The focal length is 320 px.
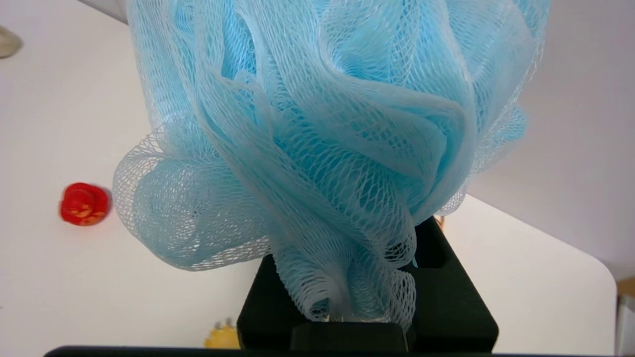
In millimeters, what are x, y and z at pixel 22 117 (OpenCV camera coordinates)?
(-399, -84, 427)

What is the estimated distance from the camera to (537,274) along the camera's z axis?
0.379m

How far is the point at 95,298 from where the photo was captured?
0.315 metres

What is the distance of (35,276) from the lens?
32.0cm

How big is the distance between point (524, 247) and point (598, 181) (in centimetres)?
11.2

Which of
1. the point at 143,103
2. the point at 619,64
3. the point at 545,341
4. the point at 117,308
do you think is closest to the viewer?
the point at 619,64

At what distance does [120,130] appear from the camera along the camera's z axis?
1.419 feet

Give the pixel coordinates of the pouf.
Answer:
[337,124]

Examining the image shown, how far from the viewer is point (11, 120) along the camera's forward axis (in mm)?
422

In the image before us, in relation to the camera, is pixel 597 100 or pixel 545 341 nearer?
pixel 597 100

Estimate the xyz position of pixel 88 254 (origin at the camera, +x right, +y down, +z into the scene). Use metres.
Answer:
(-0.246, 0.079, 0.338)

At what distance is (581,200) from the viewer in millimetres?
353

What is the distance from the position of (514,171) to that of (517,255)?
10.5 cm

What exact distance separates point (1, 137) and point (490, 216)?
0.636 metres

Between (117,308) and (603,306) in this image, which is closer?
(117,308)

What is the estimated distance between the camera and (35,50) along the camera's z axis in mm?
498

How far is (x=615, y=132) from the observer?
0.936 feet

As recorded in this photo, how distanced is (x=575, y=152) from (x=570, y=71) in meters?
0.092
